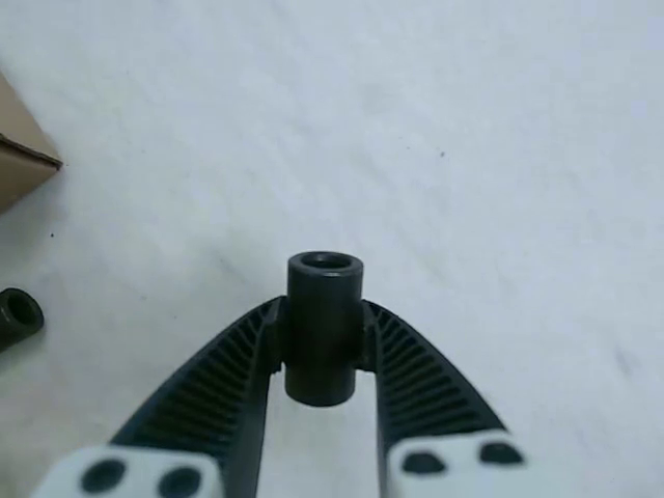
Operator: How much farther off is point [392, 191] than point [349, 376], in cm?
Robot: 4.4 centimetres.
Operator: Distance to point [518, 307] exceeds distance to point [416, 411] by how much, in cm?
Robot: 7.9 centimetres.
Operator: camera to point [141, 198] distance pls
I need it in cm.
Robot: 17.1 centimetres.
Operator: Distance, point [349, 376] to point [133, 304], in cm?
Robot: 9.2 centimetres.
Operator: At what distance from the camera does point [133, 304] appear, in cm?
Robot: 17.1 centimetres.
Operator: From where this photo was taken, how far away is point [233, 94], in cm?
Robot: 17.1 centimetres.
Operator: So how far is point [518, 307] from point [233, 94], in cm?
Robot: 12.8 centimetres.
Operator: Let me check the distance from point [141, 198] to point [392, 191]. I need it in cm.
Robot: 9.2 centimetres.
